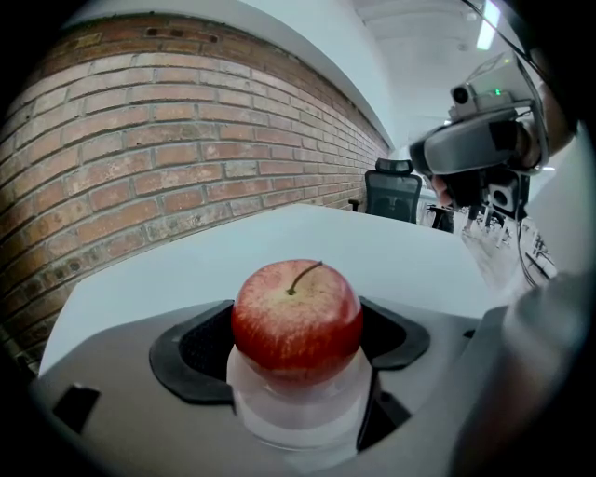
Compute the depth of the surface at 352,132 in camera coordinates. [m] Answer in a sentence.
The surface at 352,132 has a depth from the camera of 0.883 m.
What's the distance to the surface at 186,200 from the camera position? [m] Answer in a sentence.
The camera depth at the surface at 186,200 is 0.297 m.
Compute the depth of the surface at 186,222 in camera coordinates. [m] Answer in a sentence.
The distance between the lens and the surface at 186,222 is 0.308 m.
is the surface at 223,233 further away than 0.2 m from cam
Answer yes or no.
yes
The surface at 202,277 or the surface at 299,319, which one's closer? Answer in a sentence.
Of the surface at 299,319 and the surface at 202,277, nearest the camera position is the surface at 299,319.
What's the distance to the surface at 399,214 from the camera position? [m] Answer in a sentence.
As far as I can tell, the surface at 399,214 is 1.020 m from the camera.
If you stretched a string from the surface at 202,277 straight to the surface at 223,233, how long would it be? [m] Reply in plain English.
Straight-line distance, the surface at 202,277 to the surface at 223,233: 0.169 m.
